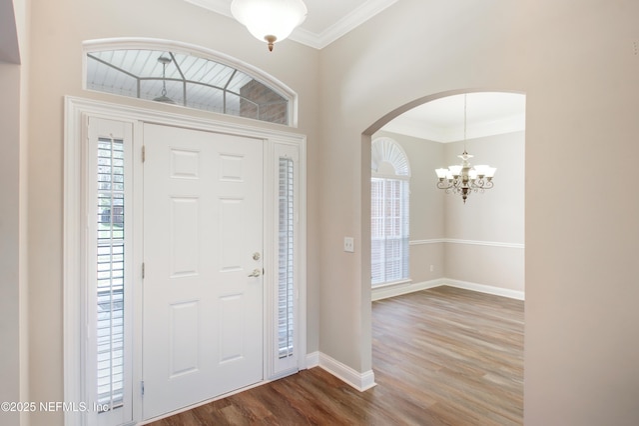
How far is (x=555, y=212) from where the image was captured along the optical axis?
69.0 inches

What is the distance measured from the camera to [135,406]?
7.56 feet

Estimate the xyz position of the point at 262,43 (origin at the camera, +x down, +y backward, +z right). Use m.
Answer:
(-1.44, -2.86, -0.49)

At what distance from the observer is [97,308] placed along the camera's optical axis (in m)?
2.18

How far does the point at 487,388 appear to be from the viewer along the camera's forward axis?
9.17 feet

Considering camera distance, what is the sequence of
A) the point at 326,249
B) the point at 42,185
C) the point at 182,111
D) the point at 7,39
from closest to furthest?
1. the point at 7,39
2. the point at 42,185
3. the point at 182,111
4. the point at 326,249

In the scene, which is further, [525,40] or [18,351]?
[525,40]

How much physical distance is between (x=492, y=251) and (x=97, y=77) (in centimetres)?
601

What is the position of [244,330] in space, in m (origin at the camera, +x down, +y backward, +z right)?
(0.98, -2.80, -0.63)

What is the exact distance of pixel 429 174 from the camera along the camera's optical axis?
6.37 m

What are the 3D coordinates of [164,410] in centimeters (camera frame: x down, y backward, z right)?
(142, -243, -112)

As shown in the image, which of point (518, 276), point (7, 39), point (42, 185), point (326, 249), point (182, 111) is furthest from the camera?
point (518, 276)

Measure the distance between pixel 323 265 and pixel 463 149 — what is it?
4.43 meters

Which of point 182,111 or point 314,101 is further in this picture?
point 314,101

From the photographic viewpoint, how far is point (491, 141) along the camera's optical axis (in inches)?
231

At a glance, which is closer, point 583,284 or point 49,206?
point 583,284

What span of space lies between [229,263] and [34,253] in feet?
3.97

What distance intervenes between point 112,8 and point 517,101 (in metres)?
5.02

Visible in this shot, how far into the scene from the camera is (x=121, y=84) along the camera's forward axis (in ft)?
7.59

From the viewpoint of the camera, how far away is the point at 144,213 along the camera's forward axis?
234cm

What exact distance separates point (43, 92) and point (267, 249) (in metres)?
1.81

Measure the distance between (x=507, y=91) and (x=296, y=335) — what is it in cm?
250

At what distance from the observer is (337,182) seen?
3039 mm
